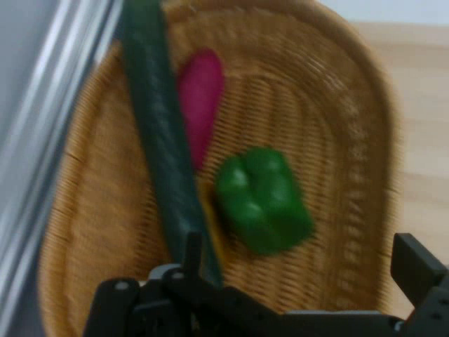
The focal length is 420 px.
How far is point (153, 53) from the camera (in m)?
0.33
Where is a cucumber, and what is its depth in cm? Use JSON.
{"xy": [158, 126], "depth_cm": 31.6}
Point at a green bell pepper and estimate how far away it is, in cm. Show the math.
Location: (263, 201)
Endpoints: (238, 154), (281, 251)
Apparent size = √((281 - 238)² + (251 - 154)²) = 106 px
Real size ≈ 8.7 cm
Depth = focal length · real size / apparent size = 420 · 8.7 / 106 = 34.5 cm
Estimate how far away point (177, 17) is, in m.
0.38
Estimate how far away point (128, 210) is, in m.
0.40
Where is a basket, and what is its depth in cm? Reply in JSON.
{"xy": [337, 106], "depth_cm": 37.2}
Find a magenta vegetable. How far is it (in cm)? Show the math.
Location: (199, 98)
Endpoints: (200, 50), (200, 168)
Apparent size = 168 - 50 = 118 px
Real size ≈ 10.8 cm
Depth = focal length · real size / apparent size = 420 · 10.8 / 118 = 38.4 cm
